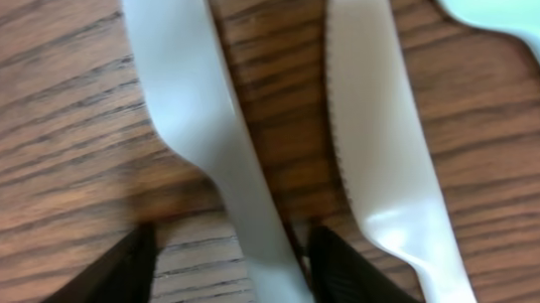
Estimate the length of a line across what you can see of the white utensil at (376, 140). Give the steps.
Physical span ≈ 2.2 cm
Opposite edges: (337, 152), (421, 128)
Apparent span = sqrt((421 - 337)^2 + (152 - 128)^2) = 87 px
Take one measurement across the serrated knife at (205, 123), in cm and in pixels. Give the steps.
Physical span ≈ 2.2 cm
Opposite edges: (162, 138), (241, 111)
Apparent span = sqrt((241 - 162)^2 + (138 - 111)^2) = 83 px
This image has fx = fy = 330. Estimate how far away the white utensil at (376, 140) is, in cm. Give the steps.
Distance from the camera = focal length * physical span / apparent span = 330 * 2.2 / 87 = 8.3 cm
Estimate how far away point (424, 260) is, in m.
0.091
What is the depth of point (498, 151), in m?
0.088
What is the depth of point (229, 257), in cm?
9.8
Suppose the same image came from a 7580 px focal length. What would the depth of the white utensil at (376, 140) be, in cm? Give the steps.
Distance from the camera = focal length * physical span / apparent span = 7580 * 2.2 / 87 = 191.7 cm
